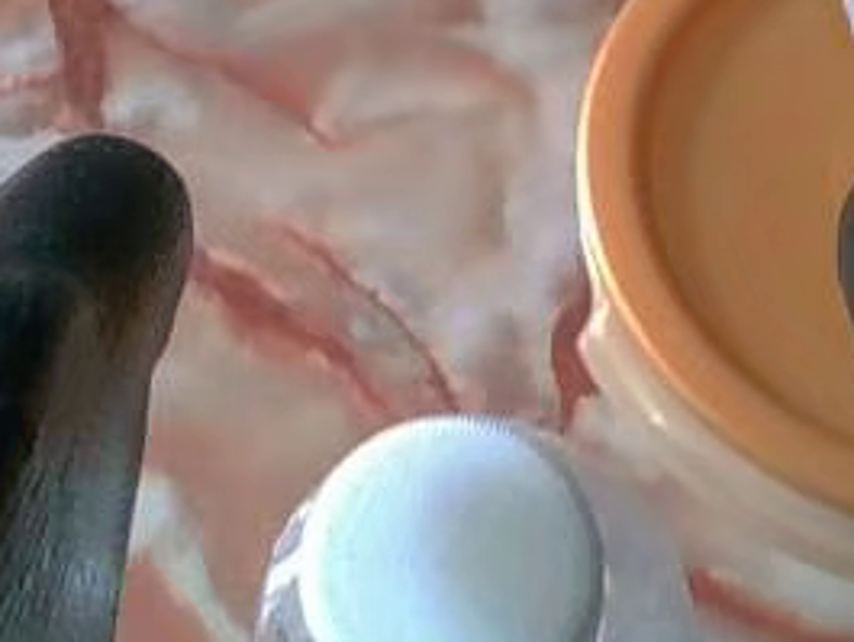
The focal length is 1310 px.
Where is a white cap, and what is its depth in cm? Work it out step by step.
Pixel: (449, 579)
Opposite edges: (302, 564), (601, 581)
Size in the image = √((601 - 302)² + (581 - 564)²) = 299 px
Real size ≈ 2.9 cm
Depth = focal length × real size / size in the image = 1310 × 2.9 / 299 = 12.7 cm
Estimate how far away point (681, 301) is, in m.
0.215
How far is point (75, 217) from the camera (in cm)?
8.9
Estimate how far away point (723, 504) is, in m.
0.256
